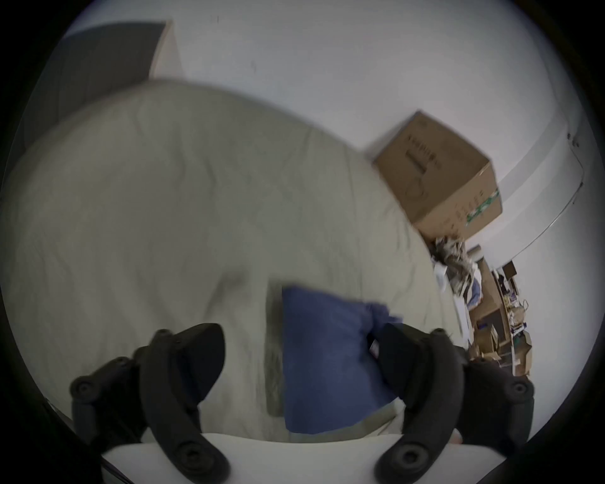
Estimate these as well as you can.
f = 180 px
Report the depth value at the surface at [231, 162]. The z-distance from the camera to the surface at [231, 162] is 0.311 m.
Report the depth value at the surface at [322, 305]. The z-distance from the camera to the surface at [322, 305] is 0.208 m.
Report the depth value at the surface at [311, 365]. The z-distance from the camera to the surface at [311, 365] is 0.162 m.
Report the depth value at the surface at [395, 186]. The z-distance from the camera to the surface at [395, 186] is 0.857 m.
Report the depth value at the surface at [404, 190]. The z-distance from the camera to the surface at [404, 190] is 0.796 m.
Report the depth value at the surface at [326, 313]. The z-distance from the camera to the surface at [326, 313] is 0.203 m.
